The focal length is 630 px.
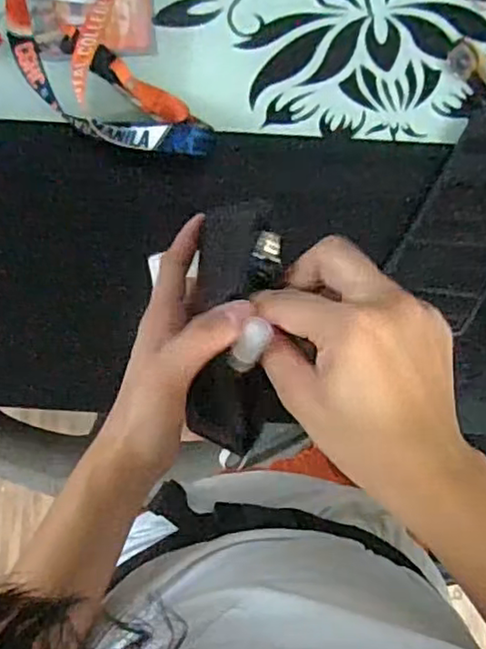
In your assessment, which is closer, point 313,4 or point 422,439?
point 422,439

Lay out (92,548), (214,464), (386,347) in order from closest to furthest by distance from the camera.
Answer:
(386,347) < (92,548) < (214,464)

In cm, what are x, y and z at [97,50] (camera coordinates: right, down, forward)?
(-11.2, -20.3, 50.5)

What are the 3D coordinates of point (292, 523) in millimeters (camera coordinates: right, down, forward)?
(31, 127, 386)

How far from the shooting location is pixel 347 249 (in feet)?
0.976

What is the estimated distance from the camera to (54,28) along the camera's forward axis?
1.728ft

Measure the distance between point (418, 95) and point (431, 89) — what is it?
11 mm

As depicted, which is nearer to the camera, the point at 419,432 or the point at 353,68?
the point at 419,432

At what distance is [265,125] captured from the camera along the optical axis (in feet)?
1.802

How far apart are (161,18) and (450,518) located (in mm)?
451

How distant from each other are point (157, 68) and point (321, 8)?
0.456 ft

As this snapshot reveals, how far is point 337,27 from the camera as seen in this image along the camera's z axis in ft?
1.822

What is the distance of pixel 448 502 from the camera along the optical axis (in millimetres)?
269

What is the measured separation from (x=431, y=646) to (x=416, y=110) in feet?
1.459

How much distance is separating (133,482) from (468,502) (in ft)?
0.519

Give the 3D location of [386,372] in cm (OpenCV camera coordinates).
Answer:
(5.9, 2.2, 26.6)

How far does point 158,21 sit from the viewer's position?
1.779ft

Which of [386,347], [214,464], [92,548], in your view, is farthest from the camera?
[214,464]

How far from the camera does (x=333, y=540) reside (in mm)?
367

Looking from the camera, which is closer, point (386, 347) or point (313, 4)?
point (386, 347)

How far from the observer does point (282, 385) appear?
29.7cm

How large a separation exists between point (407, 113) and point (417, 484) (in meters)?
0.374

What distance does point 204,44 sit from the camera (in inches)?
21.56
